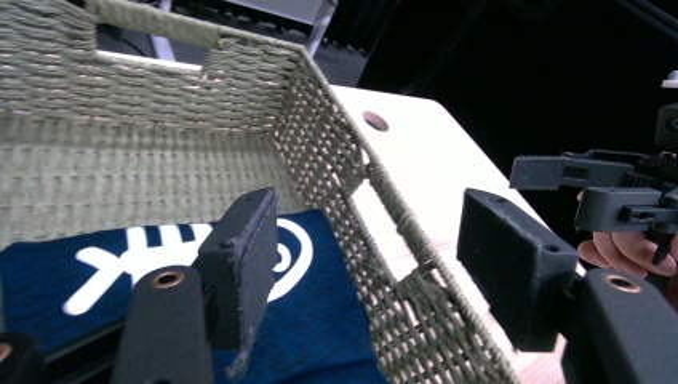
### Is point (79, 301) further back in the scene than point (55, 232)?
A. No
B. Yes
A. No

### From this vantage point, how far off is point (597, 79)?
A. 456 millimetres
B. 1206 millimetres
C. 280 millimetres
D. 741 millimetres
B. 1206 millimetres

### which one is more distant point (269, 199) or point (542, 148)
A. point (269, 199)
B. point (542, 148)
B. point (542, 148)

